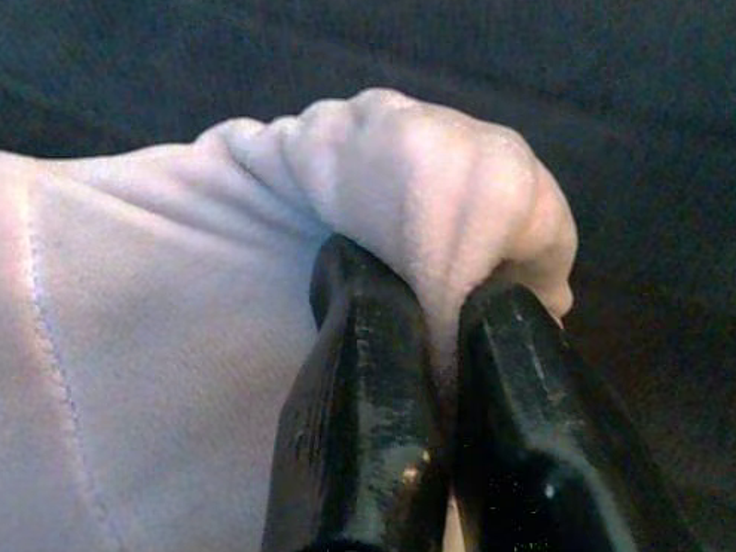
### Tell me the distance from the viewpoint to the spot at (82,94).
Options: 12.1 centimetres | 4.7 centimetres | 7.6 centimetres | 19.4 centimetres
12.1 centimetres

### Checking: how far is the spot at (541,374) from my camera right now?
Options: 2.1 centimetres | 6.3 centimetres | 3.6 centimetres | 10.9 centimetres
6.3 centimetres

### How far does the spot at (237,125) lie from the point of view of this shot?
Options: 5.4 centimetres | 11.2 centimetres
11.2 centimetres

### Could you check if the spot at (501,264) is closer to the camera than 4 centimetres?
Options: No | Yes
No

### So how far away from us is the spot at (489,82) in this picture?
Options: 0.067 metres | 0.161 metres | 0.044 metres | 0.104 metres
0.104 metres

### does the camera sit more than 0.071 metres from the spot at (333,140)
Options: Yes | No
Yes

